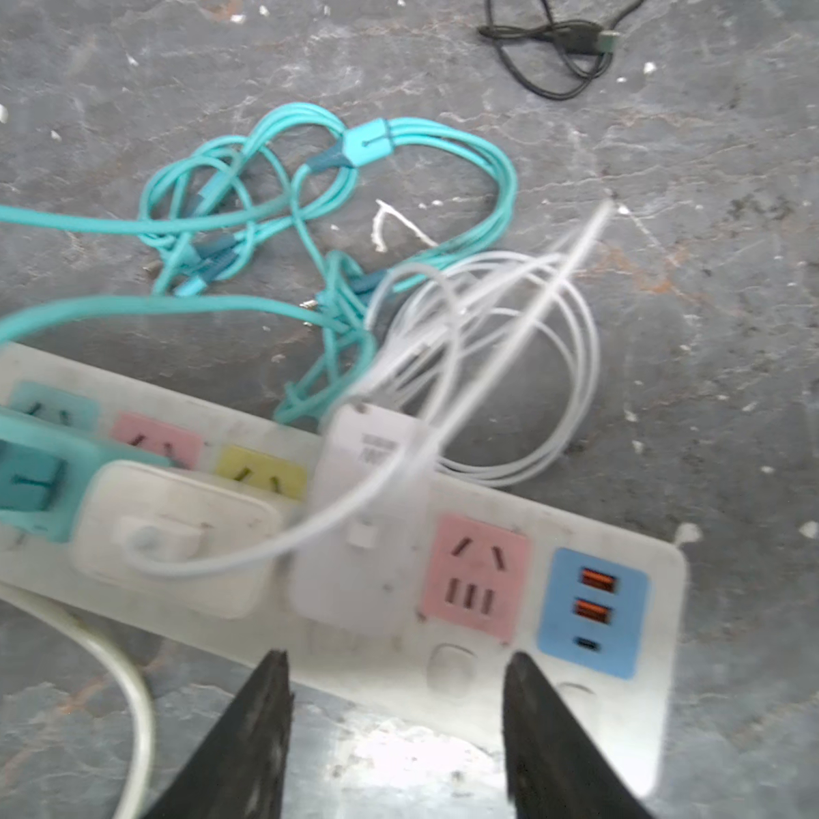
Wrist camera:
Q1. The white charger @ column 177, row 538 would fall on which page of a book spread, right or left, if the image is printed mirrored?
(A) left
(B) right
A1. B

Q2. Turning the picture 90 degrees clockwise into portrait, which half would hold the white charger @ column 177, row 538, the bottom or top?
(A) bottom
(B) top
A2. B

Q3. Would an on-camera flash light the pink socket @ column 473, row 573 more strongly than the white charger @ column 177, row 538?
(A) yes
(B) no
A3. B

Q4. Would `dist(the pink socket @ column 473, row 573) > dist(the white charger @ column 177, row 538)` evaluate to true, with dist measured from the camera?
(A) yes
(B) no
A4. A

